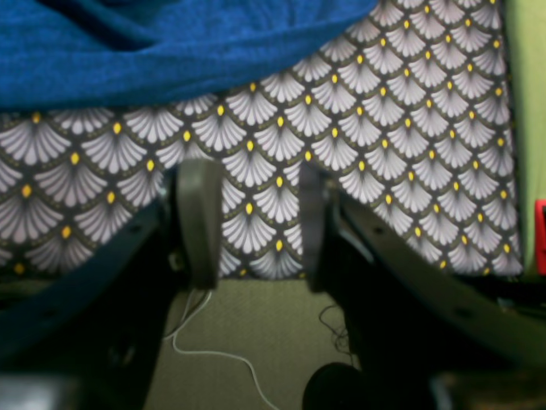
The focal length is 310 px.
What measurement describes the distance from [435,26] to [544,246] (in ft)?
0.616

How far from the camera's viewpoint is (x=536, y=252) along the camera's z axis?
240mm

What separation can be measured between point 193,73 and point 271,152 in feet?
0.215

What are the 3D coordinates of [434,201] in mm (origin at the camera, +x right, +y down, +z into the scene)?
(114, -2, 226)

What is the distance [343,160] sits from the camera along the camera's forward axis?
0.212 metres

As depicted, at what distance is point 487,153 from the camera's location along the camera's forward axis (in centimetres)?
24.6

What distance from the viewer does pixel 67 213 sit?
157 millimetres

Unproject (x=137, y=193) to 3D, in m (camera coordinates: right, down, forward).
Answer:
(-0.076, -0.006, 0.170)

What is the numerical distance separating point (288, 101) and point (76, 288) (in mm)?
177

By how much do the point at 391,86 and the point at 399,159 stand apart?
55 mm

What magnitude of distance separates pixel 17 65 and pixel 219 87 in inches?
4.19

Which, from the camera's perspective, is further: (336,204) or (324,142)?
(324,142)

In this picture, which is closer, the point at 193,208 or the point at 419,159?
the point at 193,208

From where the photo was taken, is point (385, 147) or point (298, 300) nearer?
point (385, 147)

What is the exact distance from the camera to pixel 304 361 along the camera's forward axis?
38.50 inches

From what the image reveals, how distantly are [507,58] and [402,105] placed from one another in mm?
112

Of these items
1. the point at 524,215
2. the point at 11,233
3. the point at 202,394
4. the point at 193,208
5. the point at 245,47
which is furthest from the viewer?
the point at 202,394

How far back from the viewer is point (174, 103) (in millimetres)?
185

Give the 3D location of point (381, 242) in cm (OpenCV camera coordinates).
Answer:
(2.6, 0.9, 7.7)

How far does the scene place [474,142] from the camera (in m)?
0.246

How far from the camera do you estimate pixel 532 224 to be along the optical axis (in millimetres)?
241

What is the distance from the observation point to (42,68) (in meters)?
0.156

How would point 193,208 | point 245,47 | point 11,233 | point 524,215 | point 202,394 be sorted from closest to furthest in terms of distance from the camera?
point 193,208 → point 11,233 → point 245,47 → point 524,215 → point 202,394
